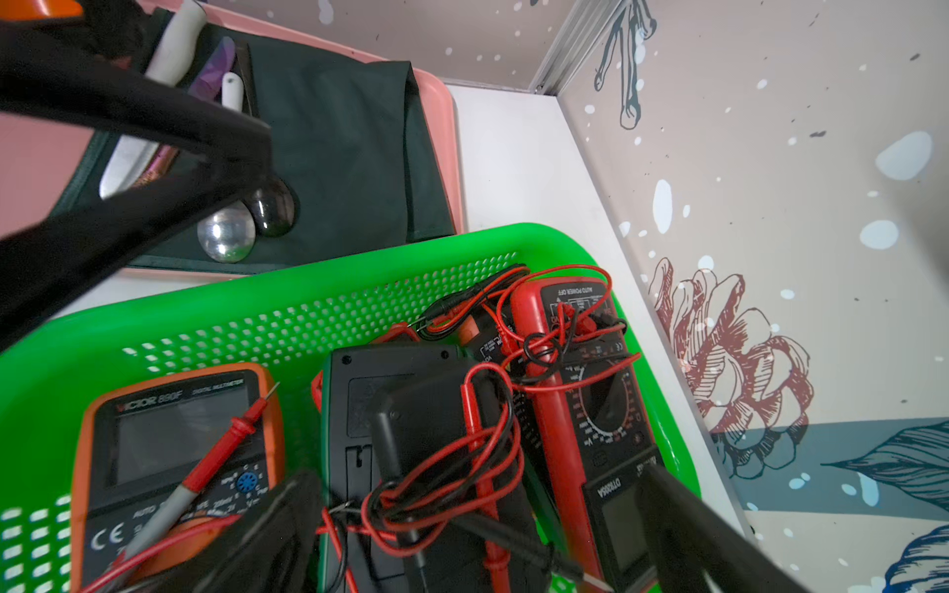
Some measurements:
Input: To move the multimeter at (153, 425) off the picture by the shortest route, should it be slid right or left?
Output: left
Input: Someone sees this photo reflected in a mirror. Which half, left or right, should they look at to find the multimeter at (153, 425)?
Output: right
